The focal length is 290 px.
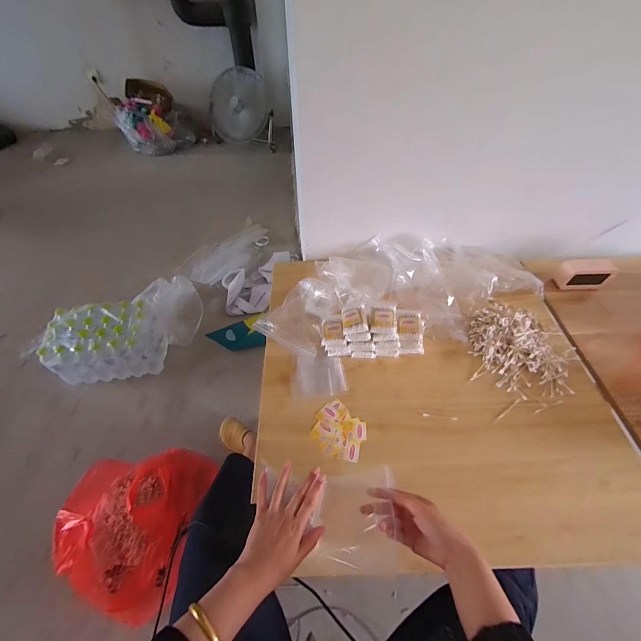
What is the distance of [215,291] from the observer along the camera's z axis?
1.619m

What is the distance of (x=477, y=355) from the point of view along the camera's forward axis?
2.417 ft

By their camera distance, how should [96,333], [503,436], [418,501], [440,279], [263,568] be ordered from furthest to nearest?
[96,333], [440,279], [503,436], [418,501], [263,568]

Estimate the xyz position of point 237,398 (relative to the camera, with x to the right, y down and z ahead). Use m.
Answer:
(-0.344, 0.325, 1.226)

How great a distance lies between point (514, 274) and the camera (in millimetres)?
822

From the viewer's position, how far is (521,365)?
2.326 feet

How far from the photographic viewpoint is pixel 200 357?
1374 mm

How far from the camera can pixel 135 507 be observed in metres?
0.828

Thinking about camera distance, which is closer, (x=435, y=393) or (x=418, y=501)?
(x=418, y=501)

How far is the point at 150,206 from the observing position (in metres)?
1.917

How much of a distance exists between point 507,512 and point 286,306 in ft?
2.160

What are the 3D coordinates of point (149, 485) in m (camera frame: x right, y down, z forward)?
(-0.497, 0.482, 0.856)

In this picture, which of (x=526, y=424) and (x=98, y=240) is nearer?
(x=526, y=424)

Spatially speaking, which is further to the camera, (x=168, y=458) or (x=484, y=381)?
(x=168, y=458)

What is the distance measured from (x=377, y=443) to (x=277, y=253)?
1351mm

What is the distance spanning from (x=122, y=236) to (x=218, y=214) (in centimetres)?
59.9

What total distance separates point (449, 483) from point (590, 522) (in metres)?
0.246

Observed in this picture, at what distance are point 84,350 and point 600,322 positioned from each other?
5.616 ft

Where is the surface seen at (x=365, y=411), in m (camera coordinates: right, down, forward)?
(0.102, 0.206, 0.665)

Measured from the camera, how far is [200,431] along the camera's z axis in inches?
44.09

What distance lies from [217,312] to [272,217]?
861 mm

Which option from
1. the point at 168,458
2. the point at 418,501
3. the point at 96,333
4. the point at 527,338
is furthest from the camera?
the point at 96,333

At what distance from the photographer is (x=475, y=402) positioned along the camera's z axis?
67.7 cm
